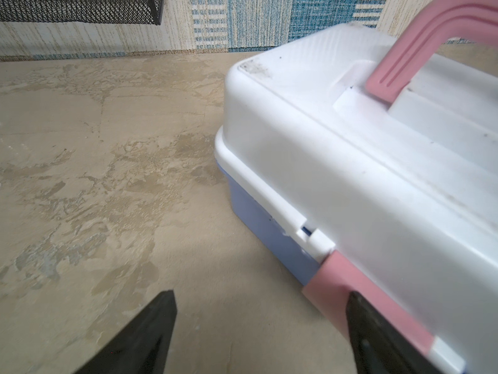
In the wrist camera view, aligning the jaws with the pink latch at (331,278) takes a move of 3 centimetres to the right and 1 centimetre up.
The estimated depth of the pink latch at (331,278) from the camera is 10 centimetres.
